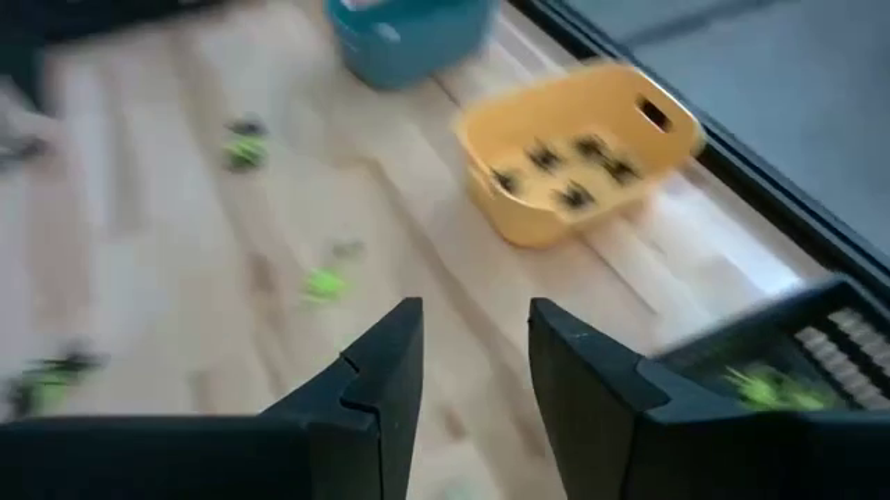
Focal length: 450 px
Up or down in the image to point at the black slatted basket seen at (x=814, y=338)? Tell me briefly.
Looks like down.
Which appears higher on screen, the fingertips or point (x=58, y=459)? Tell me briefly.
The fingertips are higher in the image.
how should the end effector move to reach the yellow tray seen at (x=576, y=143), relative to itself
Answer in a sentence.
Head 3.9in right, 0.1in up and 11.1in forward.
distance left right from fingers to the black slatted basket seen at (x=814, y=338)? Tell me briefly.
Looks like 8.2in right.
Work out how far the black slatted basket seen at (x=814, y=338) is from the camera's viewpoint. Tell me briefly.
Roughly 10.4in.
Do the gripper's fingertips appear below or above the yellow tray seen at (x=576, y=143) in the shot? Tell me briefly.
In the shot, the gripper's fingertips are below the yellow tray seen at (x=576, y=143).
